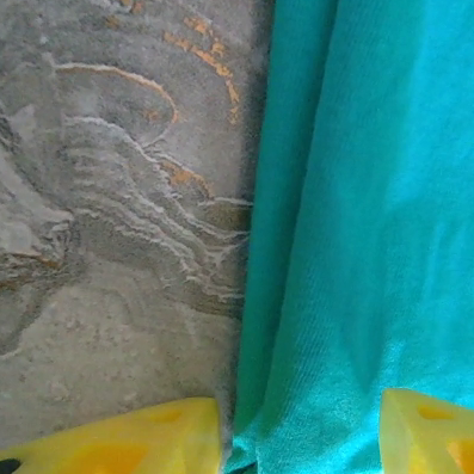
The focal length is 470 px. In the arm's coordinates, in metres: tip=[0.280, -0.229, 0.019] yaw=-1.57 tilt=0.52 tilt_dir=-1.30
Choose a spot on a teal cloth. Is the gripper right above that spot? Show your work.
Teal cloth: at (457, 244)
Going straight down, the gripper lands at: (296, 414)
Offset right in the image ≈ 0.041 m
Offset up in the image ≈ 0.029 m
Image right, in the arm's axes = (cos(yaw), sin(yaw)) = (cos(-1.57), sin(-1.57)) = (0.001, -1.000)
Image up, in the arm's axes = (-sin(yaw), cos(yaw)) = (1.000, 0.001)
Move = offset right × image right + offset up × image up = 0.041 × (0.001, -1.000) + 0.029 × (1.000, 0.001) = (0.029, -0.041) m
Goal = tip + move = (0.280, -0.229) + (0.029, -0.041) = (0.309, -0.270) m
Length of the move = √(0.029² + (-0.041)²) = 0.050 m
Lined up (within 0.02 m)? 0.050 ≥ 0.02, so no
